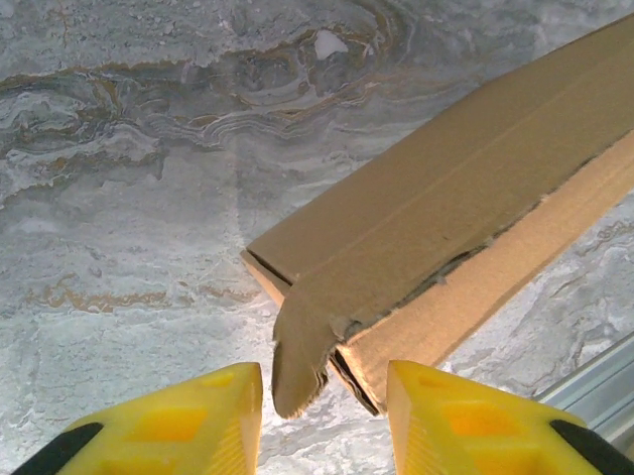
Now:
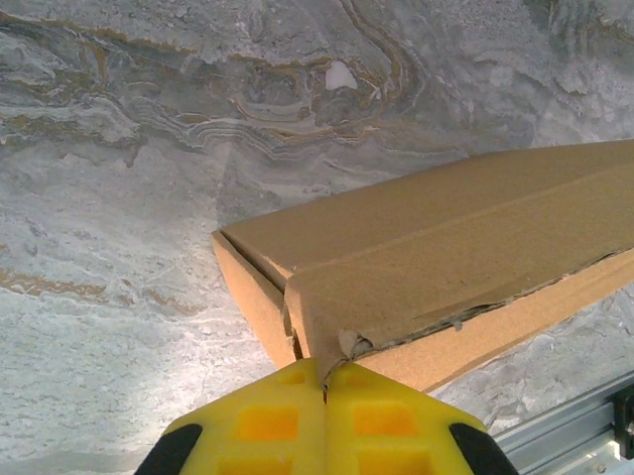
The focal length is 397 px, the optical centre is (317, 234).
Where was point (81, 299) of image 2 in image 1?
[147, 307]
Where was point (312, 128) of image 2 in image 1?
[315, 100]
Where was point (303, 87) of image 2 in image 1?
[296, 63]
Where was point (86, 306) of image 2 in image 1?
[153, 312]
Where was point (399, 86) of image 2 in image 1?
[389, 36]
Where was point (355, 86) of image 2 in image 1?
[345, 49]
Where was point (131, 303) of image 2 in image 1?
[192, 301]
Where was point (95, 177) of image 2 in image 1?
[132, 196]
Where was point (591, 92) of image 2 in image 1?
out of view
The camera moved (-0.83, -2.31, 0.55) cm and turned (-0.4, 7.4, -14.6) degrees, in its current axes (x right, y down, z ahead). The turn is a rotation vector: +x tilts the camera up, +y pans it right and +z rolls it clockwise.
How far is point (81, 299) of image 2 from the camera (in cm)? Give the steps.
Same point in image 1: (147, 307)
Lens distortion: small
Corrected for the turn = (147, 307) rotated by (0.4, -7.4, 14.6) degrees = (69, 254)
Disparity in y = 254 - 299 = -45 px
Pixels from centre = 254 - 234 = 20 px
Depth = (focal length * move down - pixels from centre * move ahead) / disparity = (397 * (-2.31) - 20 * 0.55) / (-45) = (-917.07 - 11) / (-45) = -928.07 / (-45) = 20.6 cm
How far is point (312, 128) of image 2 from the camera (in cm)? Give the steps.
Same point in image 1: (315, 100)
Lens distortion: small
Corrected for the turn = (315, 100) rotated by (0.4, -7.4, 14.6) degrees = (298, 94)
Disparity in y = 94 - 128 = -34 px
Pixels from centre = 94 - 234 = -140 px
Depth = (focal length * move down - pixels from centre * move ahead) / disparity = (397 * (-2.31) - (-140) * 0.55) / (-34) = (-917.07 - (-77)) / (-34) = -840.07 / (-34) = 24.7 cm
